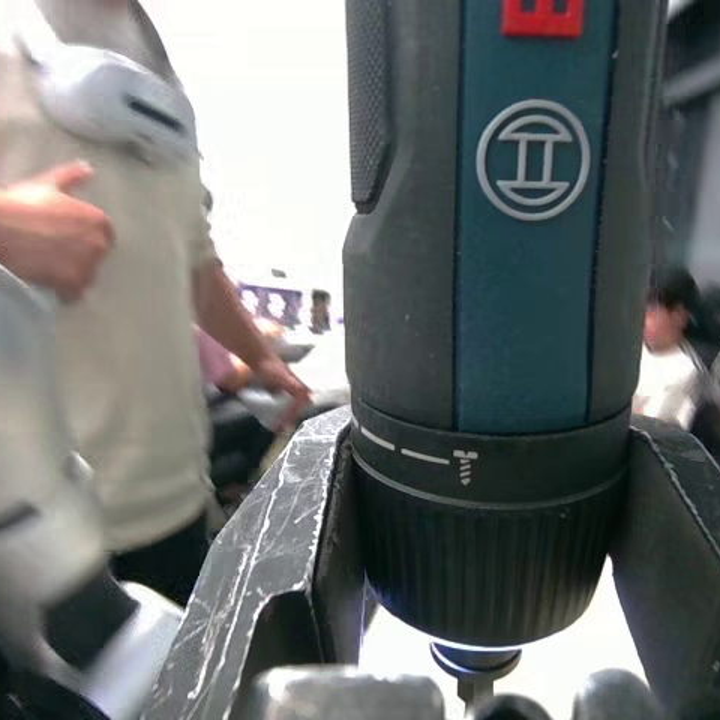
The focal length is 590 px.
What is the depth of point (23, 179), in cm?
52.5
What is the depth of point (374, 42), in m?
0.063
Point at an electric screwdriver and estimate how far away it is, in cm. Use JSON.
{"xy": [497, 248], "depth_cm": 6.3}
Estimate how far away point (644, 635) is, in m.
0.077
